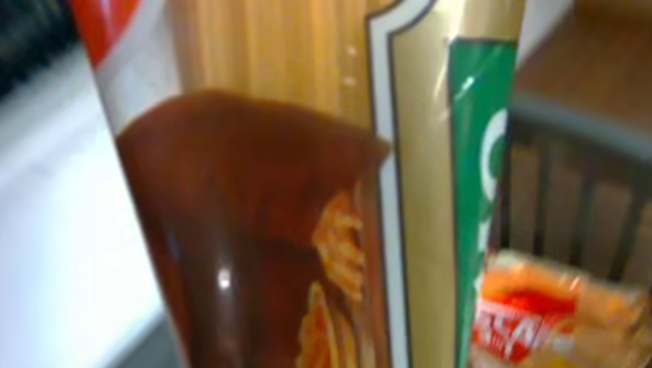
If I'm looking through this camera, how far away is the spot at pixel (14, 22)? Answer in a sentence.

Measured from the camera, the spot at pixel (14, 22) is 32.3 cm away.

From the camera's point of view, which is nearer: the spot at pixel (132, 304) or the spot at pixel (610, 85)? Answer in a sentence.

Of the spot at pixel (132, 304) and the spot at pixel (610, 85), the lower depth value goes to the spot at pixel (132, 304).

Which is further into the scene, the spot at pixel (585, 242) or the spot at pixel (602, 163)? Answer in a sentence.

Of the spot at pixel (585, 242) and the spot at pixel (602, 163), the one sitting further away is the spot at pixel (585, 242).

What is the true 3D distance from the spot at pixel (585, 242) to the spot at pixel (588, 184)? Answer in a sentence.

The actual distance between the spot at pixel (585, 242) and the spot at pixel (588, 184) is close to 6.4 cm.

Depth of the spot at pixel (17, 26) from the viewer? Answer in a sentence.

Seen from the camera, the spot at pixel (17, 26) lies at a depth of 32.4 cm.

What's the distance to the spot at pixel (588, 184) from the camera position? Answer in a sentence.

The spot at pixel (588, 184) is at a depth of 34.6 cm.

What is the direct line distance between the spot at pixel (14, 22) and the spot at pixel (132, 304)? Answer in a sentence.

As the crow flies, the spot at pixel (14, 22) to the spot at pixel (132, 304) is 24.9 cm.

